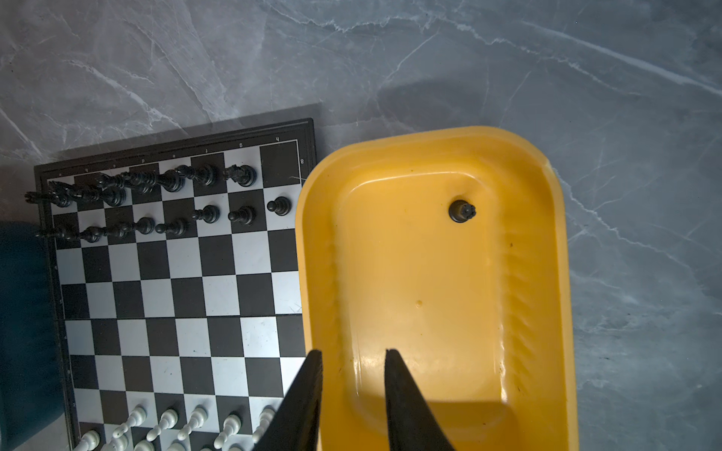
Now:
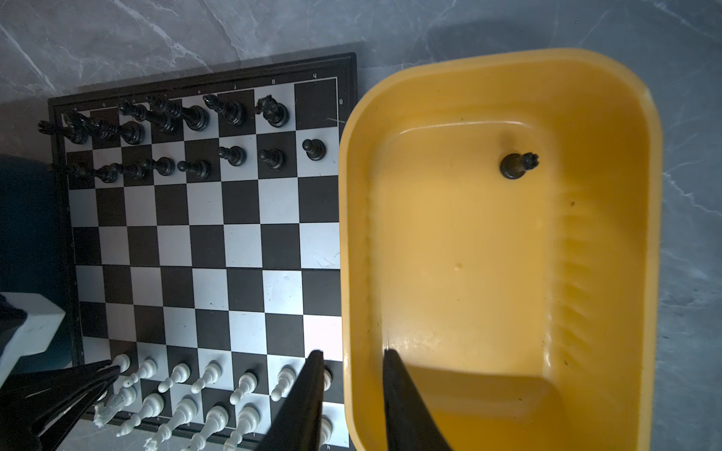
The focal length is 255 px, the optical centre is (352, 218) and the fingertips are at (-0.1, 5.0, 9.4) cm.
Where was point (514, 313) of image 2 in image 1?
[472, 344]
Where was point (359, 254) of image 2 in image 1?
[324, 299]
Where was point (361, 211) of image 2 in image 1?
[323, 260]
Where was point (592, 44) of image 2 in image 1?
[519, 101]
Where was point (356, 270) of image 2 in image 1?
[320, 314]
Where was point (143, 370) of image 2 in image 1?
[132, 419]
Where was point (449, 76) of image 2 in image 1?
[385, 149]
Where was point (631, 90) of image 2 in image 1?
[535, 160]
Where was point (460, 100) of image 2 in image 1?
[405, 160]
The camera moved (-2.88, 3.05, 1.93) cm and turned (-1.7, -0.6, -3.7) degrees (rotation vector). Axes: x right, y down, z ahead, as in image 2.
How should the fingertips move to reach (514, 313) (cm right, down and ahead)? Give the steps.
In image 1: (472, 344)
Lens distortion: small
Corrected for the turn = (472, 344) rotated by (1.7, 0.6, 3.7) degrees = (465, 343)
Parallax in x = 465 − 514 = -49 px
Pixels from centre = 465 − 352 = 113 px
Depth = (focal length × move right − pixels from centre × move ahead) / parallax = (255 × (-2.88) − 113 × 1.93) / (-49) = (-734.4 − 218.09) / (-49) = -952.49 / (-49) = 19.4 cm
Right of the camera ≈ 12.4 cm
Down from the camera ≈ 6.9 cm
From the fingertips = (right, down, depth) − fingertips = (12.4, 6.9, 19.4) − (-0.1, 5.0, 9.4) = (12.5, 1.9, 10.0) cm
Would the fingertips close on that exact spot? no
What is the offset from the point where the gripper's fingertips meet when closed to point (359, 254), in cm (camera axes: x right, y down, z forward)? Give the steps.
In image 1: (324, 299)
Lens distortion: small, but non-square pixels can throw off triangulation
Estimated depth ≈ 18.3 cm
Right of the camera = (x − centre x) × depth / focal length = (359 − 352) × 18.3 / 255 = 0.5 cm
Down from the camera = (y − centre y) × depth / focal length = (254 − 218) × 18.3 / 255 = 2.6 cm
From the fingertips = (right, down, depth) − fingertips = (0.5, 2.6, 18.3) − (-0.1, 5.0, 9.4) = (0.6, -2.4, 8.9) cm
Would the fingertips close on that exact spot? no
